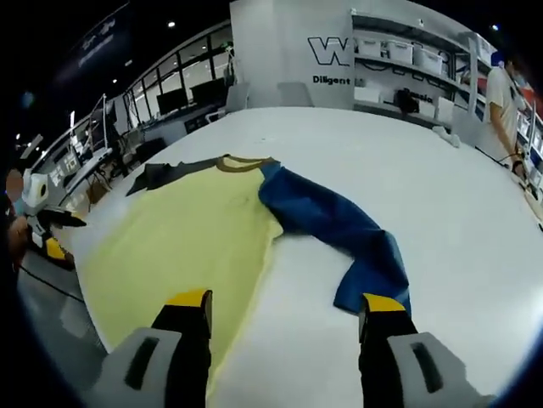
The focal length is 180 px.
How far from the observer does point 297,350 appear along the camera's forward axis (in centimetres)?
12.2

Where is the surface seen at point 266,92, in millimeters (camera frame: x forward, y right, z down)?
(2123, -214, -1723)

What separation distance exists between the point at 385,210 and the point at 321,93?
2.528m

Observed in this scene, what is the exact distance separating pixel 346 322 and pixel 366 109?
2.473 metres

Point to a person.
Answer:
(507, 93)

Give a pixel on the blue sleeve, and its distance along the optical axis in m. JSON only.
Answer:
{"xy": [330, 222], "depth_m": 0.210}

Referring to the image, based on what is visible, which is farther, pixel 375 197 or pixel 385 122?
pixel 385 122

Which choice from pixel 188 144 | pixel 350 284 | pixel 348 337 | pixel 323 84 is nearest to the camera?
pixel 348 337

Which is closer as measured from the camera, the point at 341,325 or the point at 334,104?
the point at 341,325

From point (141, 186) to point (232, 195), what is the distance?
0.318m

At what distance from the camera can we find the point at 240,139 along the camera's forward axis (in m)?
0.521

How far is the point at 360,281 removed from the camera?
0.520 ft

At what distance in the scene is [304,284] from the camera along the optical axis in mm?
172

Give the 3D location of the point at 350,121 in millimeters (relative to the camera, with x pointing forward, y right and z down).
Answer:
(628, 283, -379)

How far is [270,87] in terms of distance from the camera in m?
2.070

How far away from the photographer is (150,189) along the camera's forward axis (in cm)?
34.5

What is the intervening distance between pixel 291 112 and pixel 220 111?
167.0 centimetres

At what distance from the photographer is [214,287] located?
172 mm

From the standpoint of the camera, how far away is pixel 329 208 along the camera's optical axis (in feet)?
0.716
